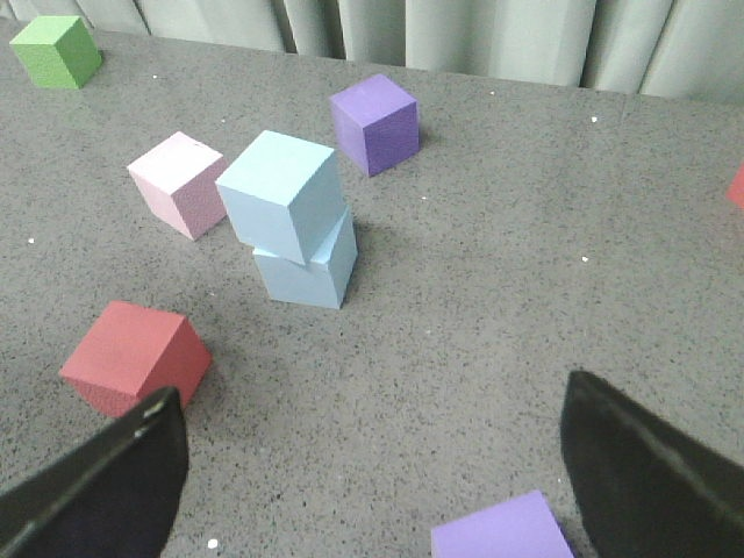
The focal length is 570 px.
I'm about to grab the purple cube located at (376, 113). How wide is it? [centimeters]
Answer: 8.5
In the real world, how wide is the red textured cube located at (137, 349)? [centimeters]
Answer: 8.3
Please tell me the depth of the purple cube located at (376, 113) as seen from the camera. [centimeters]
Answer: 51.4
